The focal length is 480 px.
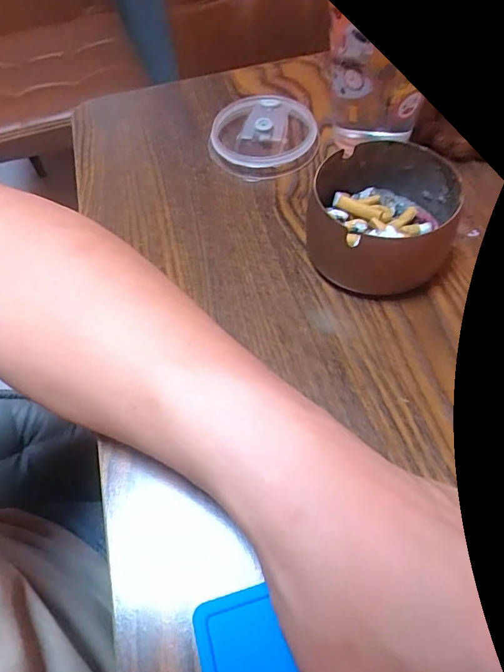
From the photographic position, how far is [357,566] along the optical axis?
5.87 inches

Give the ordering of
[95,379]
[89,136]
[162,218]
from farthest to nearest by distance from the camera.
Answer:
[89,136]
[162,218]
[95,379]

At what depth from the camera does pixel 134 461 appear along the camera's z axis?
24.1 cm

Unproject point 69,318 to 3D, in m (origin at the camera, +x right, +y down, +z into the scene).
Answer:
(-0.079, -0.007, 0.207)

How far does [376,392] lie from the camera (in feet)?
0.835

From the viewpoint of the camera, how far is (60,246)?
0.224 meters

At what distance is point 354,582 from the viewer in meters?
0.148

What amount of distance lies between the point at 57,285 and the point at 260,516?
133 millimetres

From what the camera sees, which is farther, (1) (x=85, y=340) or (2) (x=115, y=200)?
(2) (x=115, y=200)

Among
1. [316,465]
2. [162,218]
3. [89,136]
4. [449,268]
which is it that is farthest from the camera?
[89,136]

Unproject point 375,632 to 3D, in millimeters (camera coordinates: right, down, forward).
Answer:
(37, 89, 142)

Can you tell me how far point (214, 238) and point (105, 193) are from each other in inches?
4.28

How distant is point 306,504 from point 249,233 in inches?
8.32

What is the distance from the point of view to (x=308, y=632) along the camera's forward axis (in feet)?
0.492

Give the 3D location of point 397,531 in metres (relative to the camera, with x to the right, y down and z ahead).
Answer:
(0.047, 0.063, 0.154)

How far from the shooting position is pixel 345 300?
291mm

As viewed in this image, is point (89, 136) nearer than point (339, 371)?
No

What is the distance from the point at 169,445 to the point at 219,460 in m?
0.026

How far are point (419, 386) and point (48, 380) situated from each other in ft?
0.613

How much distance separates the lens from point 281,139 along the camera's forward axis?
0.364 metres

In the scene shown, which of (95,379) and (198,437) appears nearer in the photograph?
(198,437)

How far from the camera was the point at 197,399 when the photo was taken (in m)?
0.179

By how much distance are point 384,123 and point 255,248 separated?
0.449 feet
